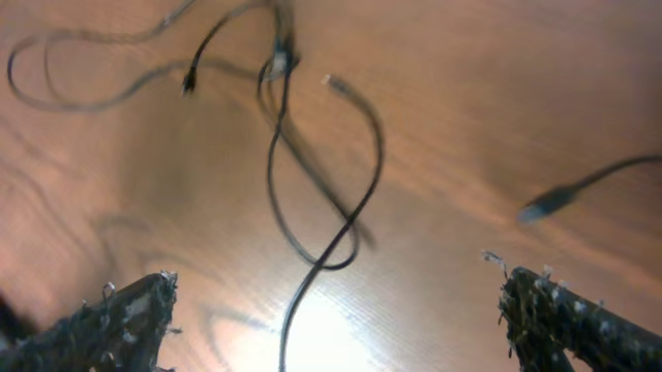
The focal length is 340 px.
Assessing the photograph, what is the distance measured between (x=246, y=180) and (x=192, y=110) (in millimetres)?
129

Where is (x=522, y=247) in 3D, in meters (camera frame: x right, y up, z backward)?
(0.163, -0.053, -0.279)

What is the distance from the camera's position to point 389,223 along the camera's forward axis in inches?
12.52

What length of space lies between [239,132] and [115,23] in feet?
1.03

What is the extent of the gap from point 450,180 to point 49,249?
1.726 ft

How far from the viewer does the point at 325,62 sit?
0.38m

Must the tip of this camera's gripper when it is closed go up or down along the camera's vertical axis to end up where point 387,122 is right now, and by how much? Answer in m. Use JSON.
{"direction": "up", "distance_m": 0.097}

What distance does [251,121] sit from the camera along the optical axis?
0.39 metres

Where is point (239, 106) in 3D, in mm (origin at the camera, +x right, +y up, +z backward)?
(-106, 93, -402)

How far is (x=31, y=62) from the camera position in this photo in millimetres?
561

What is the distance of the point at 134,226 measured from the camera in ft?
1.37

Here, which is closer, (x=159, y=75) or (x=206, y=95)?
(x=206, y=95)

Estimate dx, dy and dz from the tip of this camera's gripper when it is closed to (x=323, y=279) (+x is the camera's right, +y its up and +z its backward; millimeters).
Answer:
(-4, -58, -232)

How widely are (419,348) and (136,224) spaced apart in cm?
35.5

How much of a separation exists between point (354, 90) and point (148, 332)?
0.31 m

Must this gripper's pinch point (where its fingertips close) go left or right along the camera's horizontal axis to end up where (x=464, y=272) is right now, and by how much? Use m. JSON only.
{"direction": "right", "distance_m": 0.119}

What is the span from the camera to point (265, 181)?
0.37m

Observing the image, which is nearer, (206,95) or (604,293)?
(604,293)

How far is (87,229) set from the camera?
44.1 cm

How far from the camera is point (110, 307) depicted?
0.247 ft

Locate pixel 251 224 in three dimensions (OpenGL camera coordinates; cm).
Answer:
(-8.2, -4.4, -36.5)

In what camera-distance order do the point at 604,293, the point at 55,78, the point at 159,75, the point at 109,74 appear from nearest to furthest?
the point at 604,293
the point at 159,75
the point at 109,74
the point at 55,78

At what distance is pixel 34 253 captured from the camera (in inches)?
18.28

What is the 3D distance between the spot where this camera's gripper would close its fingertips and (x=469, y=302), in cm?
23.3

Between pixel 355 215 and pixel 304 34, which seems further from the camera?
pixel 304 34

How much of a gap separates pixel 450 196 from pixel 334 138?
0.425ft

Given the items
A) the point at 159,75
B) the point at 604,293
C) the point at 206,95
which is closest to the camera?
the point at 604,293
